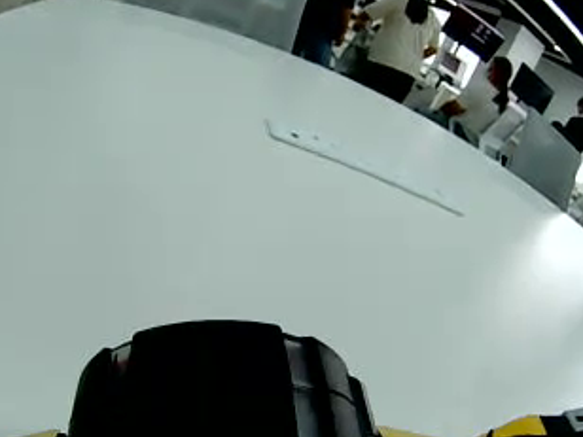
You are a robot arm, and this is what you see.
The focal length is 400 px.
[INFO] camera proximity point [252, 178] vs point [398, 57]: point [252, 178]
[INFO] point [527, 150] distance from point [398, 57]: 67.9 inches
[INFO] distance from point [108, 82] to point [553, 420]: 19.1 inches
[INFO] sensor-to-tape measure at [211, 422] distance: 2.8 inches
[INFO] distant one of point [108, 82], point [553, 420]: point [108, 82]
[INFO] point [527, 150] camera distance: 53.6 inches
